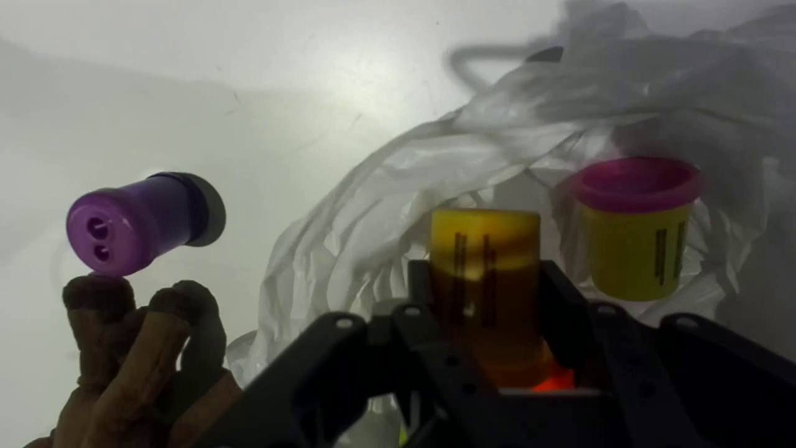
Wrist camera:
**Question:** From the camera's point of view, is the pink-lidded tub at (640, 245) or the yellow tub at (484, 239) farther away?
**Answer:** The pink-lidded tub.

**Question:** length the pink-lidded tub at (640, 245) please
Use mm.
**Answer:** 66 mm.

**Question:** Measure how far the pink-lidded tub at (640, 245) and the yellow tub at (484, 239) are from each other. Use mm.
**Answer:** 82 mm.

